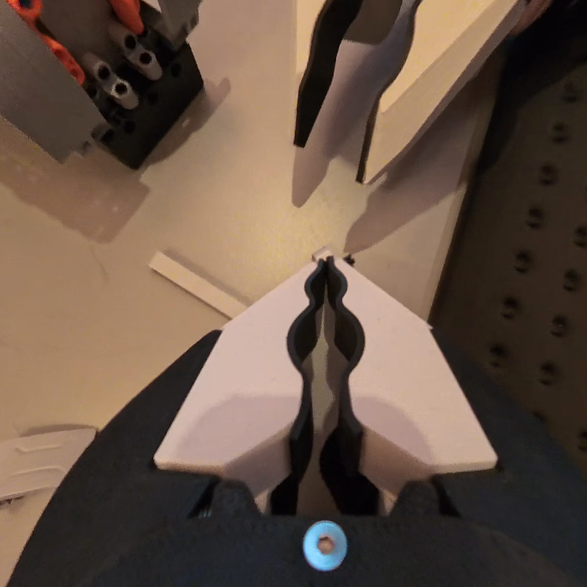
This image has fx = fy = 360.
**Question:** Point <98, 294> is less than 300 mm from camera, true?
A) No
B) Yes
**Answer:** B

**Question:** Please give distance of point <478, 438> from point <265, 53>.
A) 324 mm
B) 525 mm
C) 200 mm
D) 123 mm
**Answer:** C

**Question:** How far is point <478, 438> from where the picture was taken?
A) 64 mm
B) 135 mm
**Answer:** A

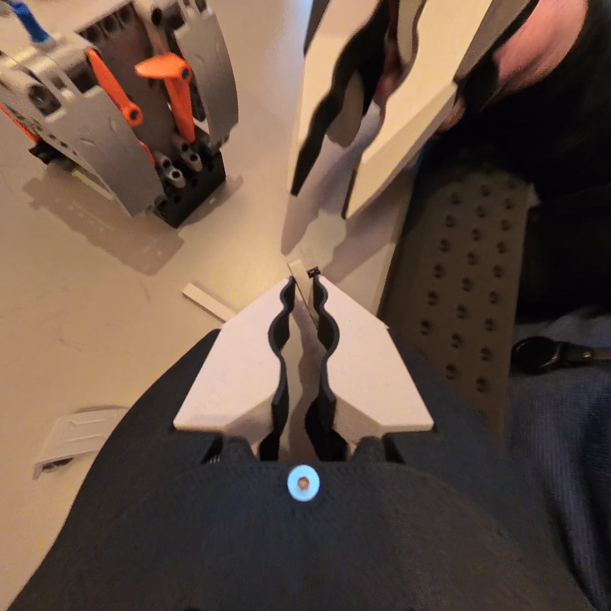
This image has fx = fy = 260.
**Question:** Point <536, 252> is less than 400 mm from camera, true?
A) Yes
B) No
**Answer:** A

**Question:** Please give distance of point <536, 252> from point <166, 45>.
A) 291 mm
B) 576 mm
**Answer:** A

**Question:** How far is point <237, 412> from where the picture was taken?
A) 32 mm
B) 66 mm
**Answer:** B

